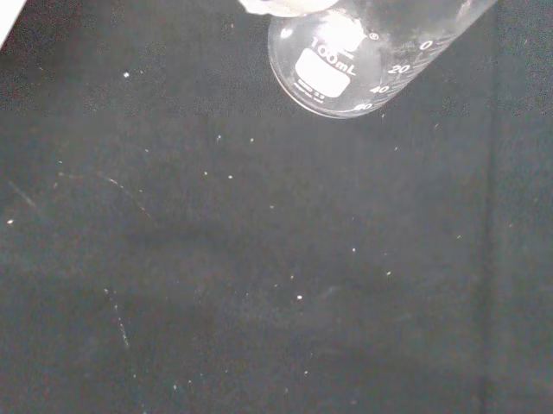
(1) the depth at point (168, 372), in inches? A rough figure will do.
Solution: That's 8 in.
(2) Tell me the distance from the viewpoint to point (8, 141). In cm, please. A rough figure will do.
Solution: About 23 cm.
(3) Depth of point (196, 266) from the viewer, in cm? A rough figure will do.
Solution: It's roughly 23 cm from the lens.
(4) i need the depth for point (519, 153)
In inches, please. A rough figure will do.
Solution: Close to 11 in.
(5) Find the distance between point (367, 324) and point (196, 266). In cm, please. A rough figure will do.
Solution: Approximately 8 cm.
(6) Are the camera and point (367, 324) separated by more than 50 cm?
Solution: No.
